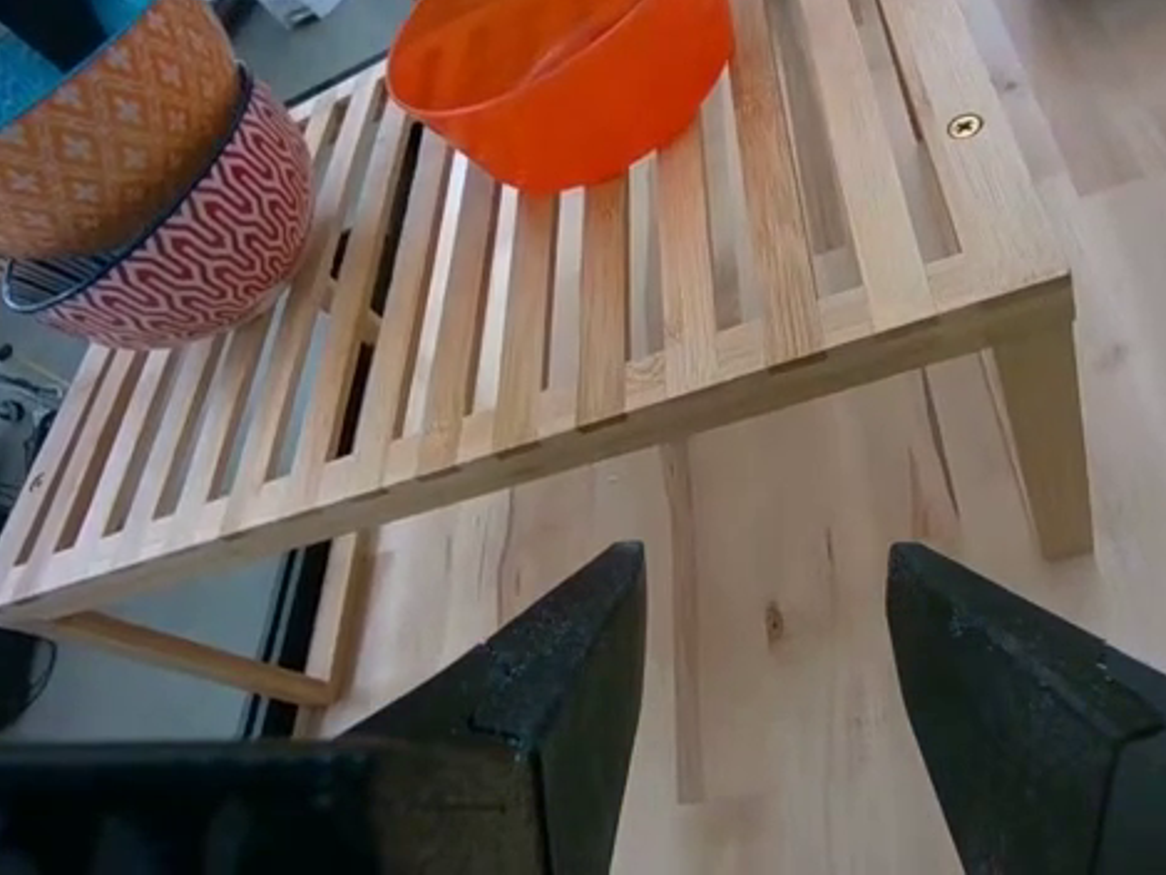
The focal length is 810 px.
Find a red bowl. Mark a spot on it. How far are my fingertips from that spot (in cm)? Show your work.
Where the fingertips would meet: at (770, 576), depth ≈ 11.0 cm
Red bowl: at (155, 294), depth ≈ 26.6 cm
Forward = object depth - fingertip depth = 26.6 - 11.0 = 15.6 cm
Right of the fingertips ≈ -19.0 cm
Down from the fingertips ≈ -6.6 cm
Straight-line distance = √(forward² + right² + down²) = √(15.6² + (-19.0)² + (-6.6)²) = 25.5 cm
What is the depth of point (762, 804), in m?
0.310
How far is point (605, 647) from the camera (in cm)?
7.7
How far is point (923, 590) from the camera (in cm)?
9.1
